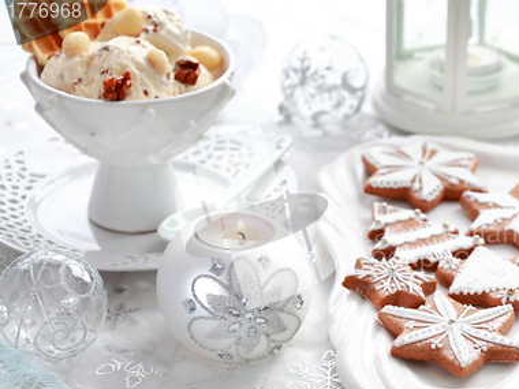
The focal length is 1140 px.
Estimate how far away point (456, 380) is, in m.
0.69
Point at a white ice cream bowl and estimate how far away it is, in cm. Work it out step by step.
Pixel: (135, 139)
Endpoints: (97, 159), (234, 88)
Span in the image = √((234 − 97)² + (159 − 88)²) = 154 px
Actual span ≈ 10.4 cm
Depth = focal length × actual span ÷ span in the image = 1140 × 10.4 ÷ 154 = 77.0 cm
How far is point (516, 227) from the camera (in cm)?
82.1
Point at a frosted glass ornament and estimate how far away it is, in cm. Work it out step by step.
Pixel: (239, 280)
Endpoints: (183, 344), (313, 195)
Span in the image = √((313 − 183)² + (344 − 195)²) = 198 px
Actual span ≈ 12.1 cm
Depth = focal length × actual span ÷ span in the image = 1140 × 12.1 ÷ 198 = 69.7 cm
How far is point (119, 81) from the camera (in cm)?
73.8
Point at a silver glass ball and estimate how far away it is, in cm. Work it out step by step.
Pixel: (324, 81)
Endpoints: (309, 124), (339, 38)
Span in the image = √((339 − 309)² + (124 − 38)²) = 91 px
Actual span ≈ 7.9 cm
Depth = focal length × actual span ÷ span in the image = 1140 × 7.9 ÷ 91 = 99.0 cm
